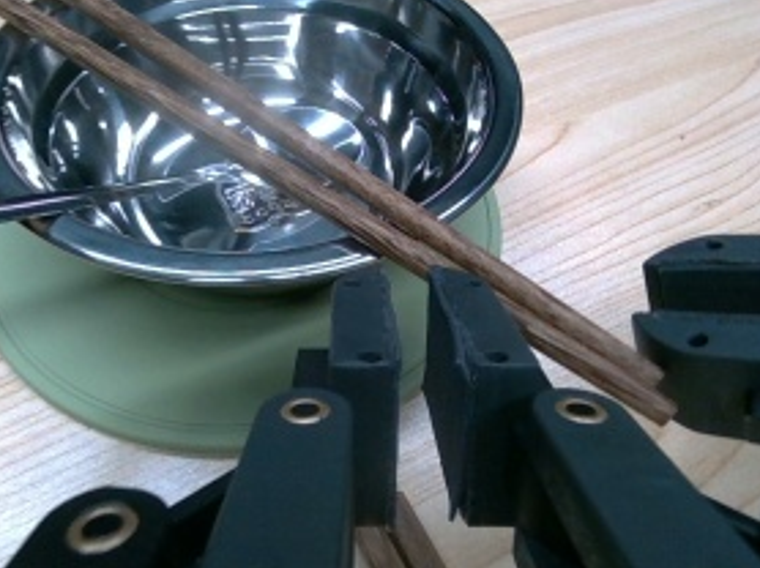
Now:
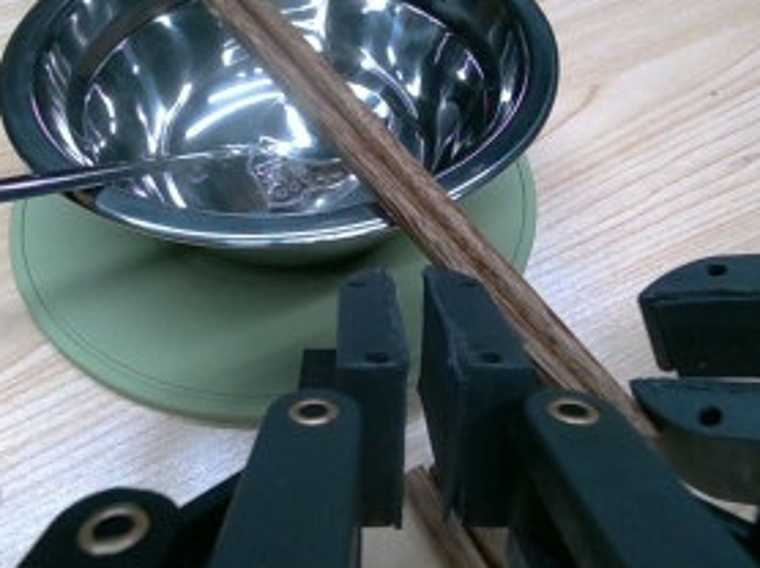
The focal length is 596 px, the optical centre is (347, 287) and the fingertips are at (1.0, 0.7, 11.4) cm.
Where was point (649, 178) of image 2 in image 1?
[614, 219]
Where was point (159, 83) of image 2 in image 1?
[126, 108]
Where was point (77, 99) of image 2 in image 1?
[41, 125]
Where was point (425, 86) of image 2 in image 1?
[395, 116]
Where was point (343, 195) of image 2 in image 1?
[311, 222]
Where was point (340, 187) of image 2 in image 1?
[309, 214]
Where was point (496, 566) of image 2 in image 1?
out of view
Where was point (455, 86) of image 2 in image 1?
[424, 117]
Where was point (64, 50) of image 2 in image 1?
[31, 73]
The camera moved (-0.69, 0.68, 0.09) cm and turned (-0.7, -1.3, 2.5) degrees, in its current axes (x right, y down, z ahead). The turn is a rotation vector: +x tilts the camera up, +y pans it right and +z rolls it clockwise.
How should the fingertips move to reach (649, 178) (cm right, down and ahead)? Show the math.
Match in image 1: (614, 219)
Lens distortion: small
With the camera's turn undone = (614, 219) rotated by (0.7, 1.3, -2.5) degrees = (627, 199)
Disparity in x = 627 - 649 = -22 px
Pixels from centre = 627 - 347 = 280 px
Depth = (focal length * move right - pixels from centre * move ahead) / disparity = (596 * (-0.69) - 280 * 0.09) / (-22) = (-411.24 - 25.2) / (-22) = -436.44 / (-22) = 19.8 cm
Right of the camera = (x - centre x) * depth / focal length = (649 - 347) * 19.8 / 596 = 10.0 cm
Down from the camera = (y - centre y) * depth / focal length = (178 - 287) * 19.8 / 596 = -3.6 cm
From the fingertips = (right, down, depth) - fingertips = (10.0, -3.6, 19.8) - (1.0, 0.7, 11.4) = (9.0, -4.3, 8.4) cm
Would the fingertips close on that exact spot? no
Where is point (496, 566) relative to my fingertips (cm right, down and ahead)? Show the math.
Match in image 1: out of view, so can't triangulate
Depth by eye: about 10.9 cm
Right of the camera = (x - centre x) * depth / focal length = (496 - 347) * 10.9 / 596 = 2.7 cm
Down from the camera = (y - centre y) * depth / focal length = (566 - 287) * 10.9 / 596 = 5.1 cm
From the fingertips = (right, down, depth) - fingertips = (2.7, 5.1, 10.9) - (1.0, 0.7, 11.4) = (1.7, 4.4, -0.5) cm
Would the fingertips close on that exact spot? no
